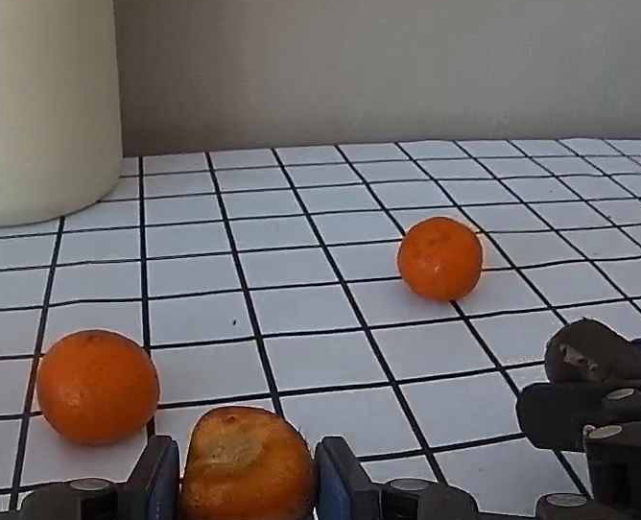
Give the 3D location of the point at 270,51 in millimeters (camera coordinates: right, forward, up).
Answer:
(-36, 519, 155)

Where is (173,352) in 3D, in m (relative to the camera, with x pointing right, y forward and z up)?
(-0.060, 0.291, -0.038)

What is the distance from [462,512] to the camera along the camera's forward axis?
0.094m

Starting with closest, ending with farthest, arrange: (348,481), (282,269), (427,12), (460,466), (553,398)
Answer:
1. (348,481)
2. (553,398)
3. (460,466)
4. (282,269)
5. (427,12)

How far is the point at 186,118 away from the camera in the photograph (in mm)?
525

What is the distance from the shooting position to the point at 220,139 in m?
0.538

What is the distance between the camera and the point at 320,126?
552 mm

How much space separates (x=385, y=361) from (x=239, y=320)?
6.8 centimetres

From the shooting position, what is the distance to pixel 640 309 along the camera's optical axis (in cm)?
33.6

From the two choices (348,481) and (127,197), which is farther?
(127,197)

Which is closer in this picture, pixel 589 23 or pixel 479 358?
pixel 479 358

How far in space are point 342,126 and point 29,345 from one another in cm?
33.4

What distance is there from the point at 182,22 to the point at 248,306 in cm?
26.5

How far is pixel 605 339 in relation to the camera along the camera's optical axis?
0.656 ft

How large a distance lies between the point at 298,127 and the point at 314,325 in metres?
0.268

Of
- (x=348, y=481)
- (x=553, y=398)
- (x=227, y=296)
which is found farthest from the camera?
(x=227, y=296)

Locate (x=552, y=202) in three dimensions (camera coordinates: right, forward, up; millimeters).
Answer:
(151, 451, 37)

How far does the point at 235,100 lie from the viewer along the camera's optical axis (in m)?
0.528

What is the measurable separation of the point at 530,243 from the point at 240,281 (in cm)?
16.7

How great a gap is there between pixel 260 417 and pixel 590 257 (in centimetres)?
28.8

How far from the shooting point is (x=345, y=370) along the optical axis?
11.25 inches

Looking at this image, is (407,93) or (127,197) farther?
(407,93)

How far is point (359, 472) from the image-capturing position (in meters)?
0.122
